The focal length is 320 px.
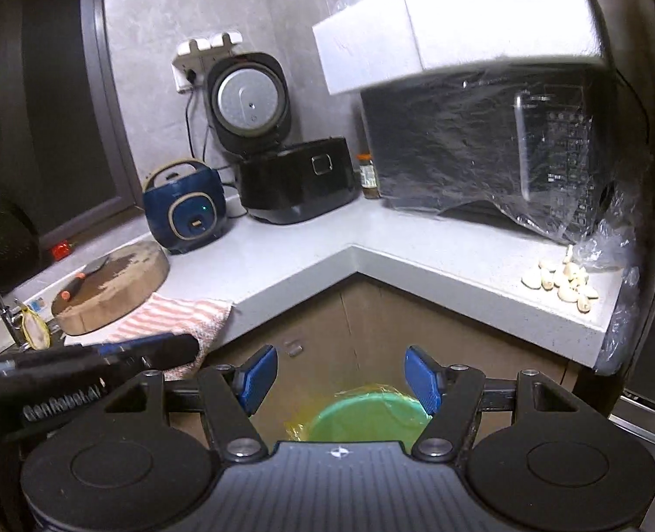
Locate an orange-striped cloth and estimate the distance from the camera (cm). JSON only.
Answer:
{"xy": [179, 316], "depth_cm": 46.3}

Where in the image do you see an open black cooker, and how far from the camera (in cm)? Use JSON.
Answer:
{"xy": [297, 185], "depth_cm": 72.1}

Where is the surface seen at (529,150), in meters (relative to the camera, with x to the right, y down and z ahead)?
(0.278, -0.163, 0.366)

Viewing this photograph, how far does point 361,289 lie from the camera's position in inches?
23.80

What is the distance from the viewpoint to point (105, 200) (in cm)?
84.5

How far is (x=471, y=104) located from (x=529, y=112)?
9.0 cm

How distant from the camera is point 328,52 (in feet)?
1.851

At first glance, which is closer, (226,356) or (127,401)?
(127,401)

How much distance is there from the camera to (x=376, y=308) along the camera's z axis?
2.000 feet

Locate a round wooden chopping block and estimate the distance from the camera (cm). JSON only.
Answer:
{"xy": [114, 290], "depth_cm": 52.4}

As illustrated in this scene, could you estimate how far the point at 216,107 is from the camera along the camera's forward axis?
821 mm

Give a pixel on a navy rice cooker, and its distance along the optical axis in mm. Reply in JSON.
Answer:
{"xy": [186, 209], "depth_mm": 715}

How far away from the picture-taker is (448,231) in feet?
1.768

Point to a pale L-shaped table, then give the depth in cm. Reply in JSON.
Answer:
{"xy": [292, 259], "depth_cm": 57.6}

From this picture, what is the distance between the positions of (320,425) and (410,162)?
0.548m

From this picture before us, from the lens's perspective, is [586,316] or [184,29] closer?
[586,316]

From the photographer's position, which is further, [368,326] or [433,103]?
[368,326]

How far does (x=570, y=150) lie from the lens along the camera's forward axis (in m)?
0.321

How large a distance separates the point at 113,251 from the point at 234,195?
0.425 meters

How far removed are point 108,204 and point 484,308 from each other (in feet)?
3.422

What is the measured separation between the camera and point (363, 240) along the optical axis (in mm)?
582

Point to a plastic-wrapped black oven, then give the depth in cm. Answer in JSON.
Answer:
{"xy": [501, 155], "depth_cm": 40.7}

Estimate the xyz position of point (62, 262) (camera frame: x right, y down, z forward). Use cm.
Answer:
(-80.8, -1.8, 74.4)
